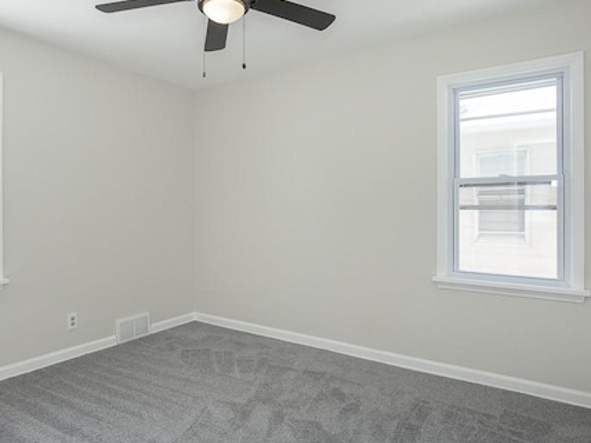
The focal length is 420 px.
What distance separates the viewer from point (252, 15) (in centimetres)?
288

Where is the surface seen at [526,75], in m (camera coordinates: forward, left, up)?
(3.08, -1.60, 1.03)

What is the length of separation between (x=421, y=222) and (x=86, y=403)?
2.76 meters

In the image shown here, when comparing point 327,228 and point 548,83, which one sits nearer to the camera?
point 548,83

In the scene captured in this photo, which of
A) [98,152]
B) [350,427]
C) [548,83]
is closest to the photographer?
[350,427]

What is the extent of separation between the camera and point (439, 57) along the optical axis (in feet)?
10.9

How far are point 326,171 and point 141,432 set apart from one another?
251 centimetres

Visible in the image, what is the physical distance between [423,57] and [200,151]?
2.48 m

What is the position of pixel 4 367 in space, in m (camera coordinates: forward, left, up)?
(3.00, 2.20, -1.11)

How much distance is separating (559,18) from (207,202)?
341 centimetres

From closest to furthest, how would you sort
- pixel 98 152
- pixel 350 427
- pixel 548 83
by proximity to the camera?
1. pixel 350 427
2. pixel 548 83
3. pixel 98 152

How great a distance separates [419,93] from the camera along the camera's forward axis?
3408mm

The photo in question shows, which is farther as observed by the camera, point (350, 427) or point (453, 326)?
point (453, 326)

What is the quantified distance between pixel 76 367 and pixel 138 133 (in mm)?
2213

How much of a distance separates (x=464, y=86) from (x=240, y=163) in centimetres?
218

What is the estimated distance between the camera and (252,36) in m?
3.23

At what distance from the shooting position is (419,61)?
339 cm

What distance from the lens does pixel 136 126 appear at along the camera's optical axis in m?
4.00

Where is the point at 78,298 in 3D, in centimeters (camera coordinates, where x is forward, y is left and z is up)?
(352, 191, -68)

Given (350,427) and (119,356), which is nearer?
(350,427)

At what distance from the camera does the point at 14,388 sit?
9.34 feet

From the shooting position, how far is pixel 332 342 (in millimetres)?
3870

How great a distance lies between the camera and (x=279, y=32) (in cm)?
318
